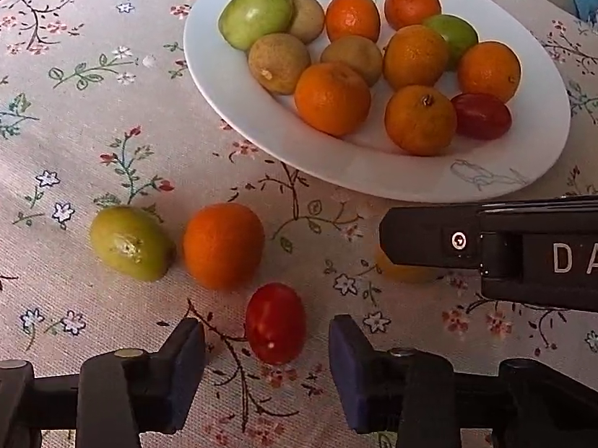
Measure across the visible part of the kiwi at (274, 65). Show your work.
Real span ≈ 2.7 cm
Opposite edges: (262, 86), (293, 35)
Span in pixels = sqrt((293 - 262)^2 + (86 - 35)^2) = 60 px
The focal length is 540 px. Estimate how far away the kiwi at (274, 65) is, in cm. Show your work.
Depth = focal length * real span / span in pixels = 540 * 2.7 / 60 = 24.3 cm
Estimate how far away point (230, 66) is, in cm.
24.2
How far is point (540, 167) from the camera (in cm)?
22.0
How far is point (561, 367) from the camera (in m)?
0.178
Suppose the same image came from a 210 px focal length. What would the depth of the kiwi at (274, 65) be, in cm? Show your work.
Depth = focal length * real span / span in pixels = 210 * 2.7 / 60 = 9.4 cm
